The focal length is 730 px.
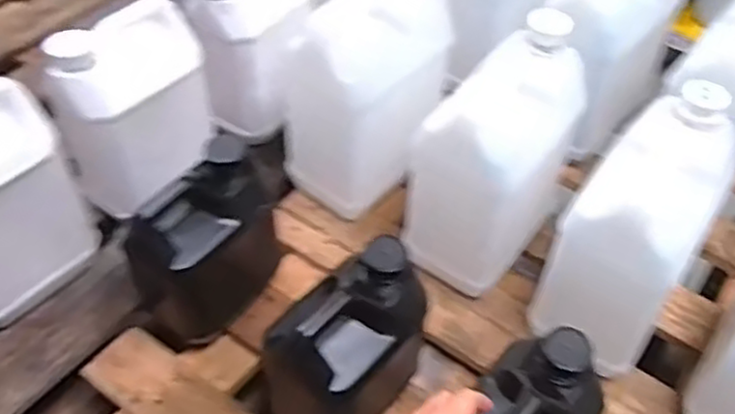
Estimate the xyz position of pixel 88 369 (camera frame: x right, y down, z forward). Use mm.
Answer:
(-305, 177, 830)

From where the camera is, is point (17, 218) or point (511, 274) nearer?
point (17, 218)

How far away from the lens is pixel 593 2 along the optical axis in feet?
2.998

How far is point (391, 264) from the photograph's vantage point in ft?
2.208

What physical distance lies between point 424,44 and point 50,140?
0.419m

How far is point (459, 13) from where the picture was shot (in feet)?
3.311

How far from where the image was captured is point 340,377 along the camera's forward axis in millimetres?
649

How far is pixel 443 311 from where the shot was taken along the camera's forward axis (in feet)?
2.894

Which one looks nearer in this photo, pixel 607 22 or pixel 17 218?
pixel 17 218

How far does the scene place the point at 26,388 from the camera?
0.811 meters

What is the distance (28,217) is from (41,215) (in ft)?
0.047

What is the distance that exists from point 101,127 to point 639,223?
22.34 inches

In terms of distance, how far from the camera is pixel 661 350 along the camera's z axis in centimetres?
101.9

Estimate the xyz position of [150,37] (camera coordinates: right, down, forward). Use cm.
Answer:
(-24.1, -19.1, 83.0)

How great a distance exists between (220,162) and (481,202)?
11.03 inches

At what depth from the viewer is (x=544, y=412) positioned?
0.604 meters

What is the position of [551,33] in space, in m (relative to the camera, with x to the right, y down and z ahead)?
(0.196, -0.184, 0.756)

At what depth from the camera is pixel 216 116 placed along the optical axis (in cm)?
95.9

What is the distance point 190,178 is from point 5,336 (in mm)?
305

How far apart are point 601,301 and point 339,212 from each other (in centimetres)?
38.0

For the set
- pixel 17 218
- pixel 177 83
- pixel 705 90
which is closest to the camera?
pixel 705 90

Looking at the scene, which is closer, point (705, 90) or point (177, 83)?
point (705, 90)

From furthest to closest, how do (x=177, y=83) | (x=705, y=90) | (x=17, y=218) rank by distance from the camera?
(x=177, y=83) > (x=17, y=218) > (x=705, y=90)
